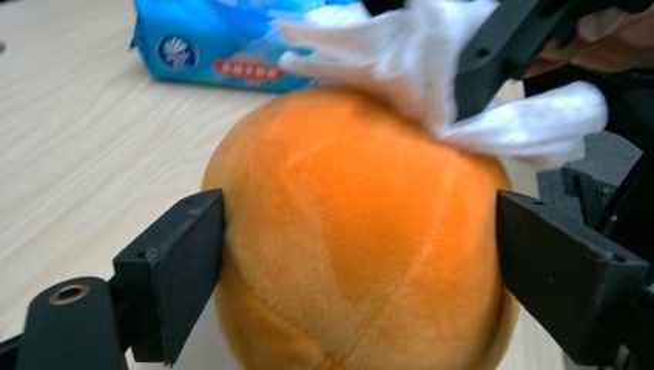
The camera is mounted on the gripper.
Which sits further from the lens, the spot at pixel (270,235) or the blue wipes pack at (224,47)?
The blue wipes pack at (224,47) is the more distant one.
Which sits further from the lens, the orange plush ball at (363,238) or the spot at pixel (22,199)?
The spot at pixel (22,199) is the more distant one.
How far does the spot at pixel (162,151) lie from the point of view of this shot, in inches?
About 9.6 in.
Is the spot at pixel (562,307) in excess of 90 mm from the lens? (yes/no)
no
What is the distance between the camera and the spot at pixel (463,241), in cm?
7.9 cm, roughly.
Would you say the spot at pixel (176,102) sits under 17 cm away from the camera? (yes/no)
no
